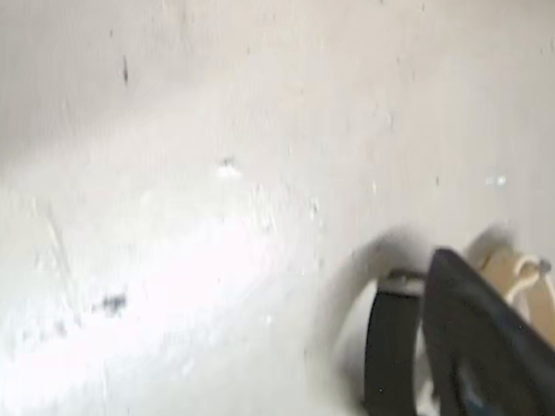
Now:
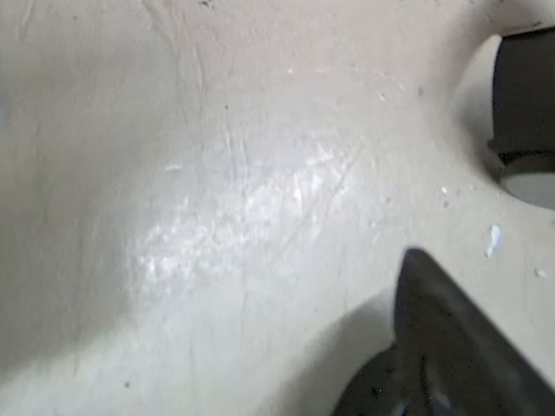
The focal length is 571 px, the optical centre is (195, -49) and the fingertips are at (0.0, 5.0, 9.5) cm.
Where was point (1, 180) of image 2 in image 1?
out of view
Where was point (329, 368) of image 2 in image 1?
out of view
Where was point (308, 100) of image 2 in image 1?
[203, 384]
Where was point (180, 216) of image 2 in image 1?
out of view
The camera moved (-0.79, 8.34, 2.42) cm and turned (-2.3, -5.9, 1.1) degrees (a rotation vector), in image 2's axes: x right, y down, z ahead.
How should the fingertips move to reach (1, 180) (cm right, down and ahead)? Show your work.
Match in image 1: out of view, so can't triangulate
Depth ≈ 13.0 cm
Right of the camera ≈ -4.4 cm
Down from the camera ≈ 4.9 cm
Offset = (right, down, depth) - fingertips = (-4.4, 4.9, 13.0) - (0.0, 5.0, 9.5) = (-4.4, -0.1, 3.5) cm
Between the fingers? no
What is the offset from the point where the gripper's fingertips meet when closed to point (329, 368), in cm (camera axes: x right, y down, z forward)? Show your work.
Match in image 1: out of view, so can't triangulate
Depth ≈ 15.3 cm
Right of the camera ≈ 3.6 cm
Down from the camera ≈ 10.5 cm
Offset = (right, down, depth) - fingertips = (3.6, 10.5, 15.3) - (0.0, 5.0, 9.5) = (3.6, 5.5, 5.8) cm
Between the fingers? no
